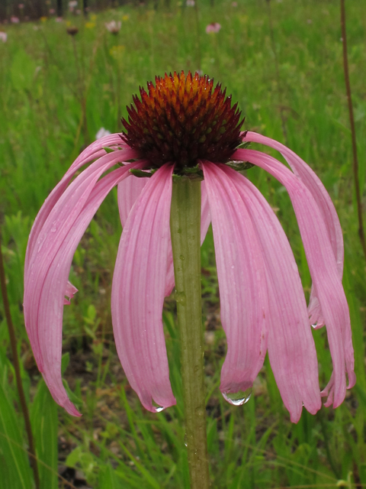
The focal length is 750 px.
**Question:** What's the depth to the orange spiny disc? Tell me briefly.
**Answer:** Roughly 0.185 m.

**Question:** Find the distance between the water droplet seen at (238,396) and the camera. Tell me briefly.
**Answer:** 0.148 m, roughly.

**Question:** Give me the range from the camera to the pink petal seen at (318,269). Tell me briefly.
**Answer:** Approximately 0.156 m.

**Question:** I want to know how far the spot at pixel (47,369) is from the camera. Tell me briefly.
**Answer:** Its depth is about 0.153 m.

